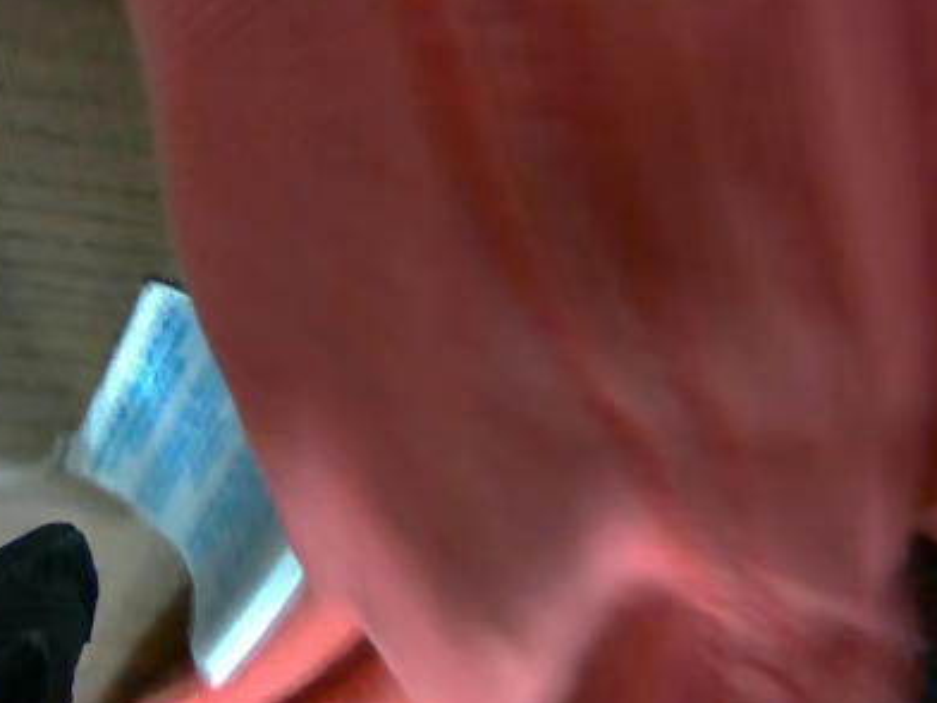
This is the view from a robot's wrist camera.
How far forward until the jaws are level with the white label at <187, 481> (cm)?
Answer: 0.9 cm
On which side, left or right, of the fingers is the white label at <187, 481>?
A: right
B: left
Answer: B
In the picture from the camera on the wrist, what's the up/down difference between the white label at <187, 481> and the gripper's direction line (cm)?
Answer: Up: 0.4 cm
